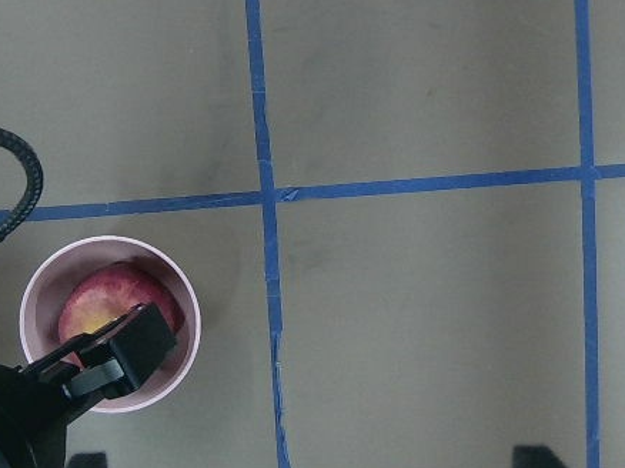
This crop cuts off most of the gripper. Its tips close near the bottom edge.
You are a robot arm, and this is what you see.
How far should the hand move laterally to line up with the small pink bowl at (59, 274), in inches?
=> left by 6.0 in
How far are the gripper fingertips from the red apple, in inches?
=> 12.0 in
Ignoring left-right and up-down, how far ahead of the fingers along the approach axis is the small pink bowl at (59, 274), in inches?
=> 11.8 in
